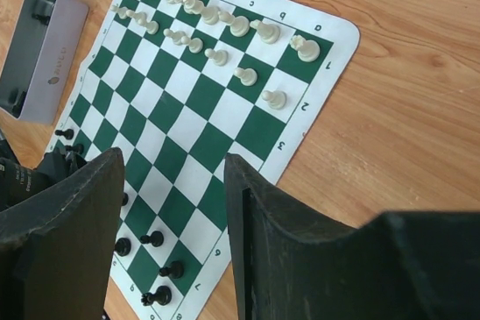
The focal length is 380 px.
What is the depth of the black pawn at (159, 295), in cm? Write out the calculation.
Actual size ≈ 2.9 cm
Edge pixels: (141, 295), (171, 295)
Size in pixels = 171 - 141 = 30 px
Depth = focal length × actual size / size in pixels = 380 × 2.9 / 30 = 36.7 cm
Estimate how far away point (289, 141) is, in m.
0.306
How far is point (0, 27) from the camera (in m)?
0.771
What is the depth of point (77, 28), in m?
0.546
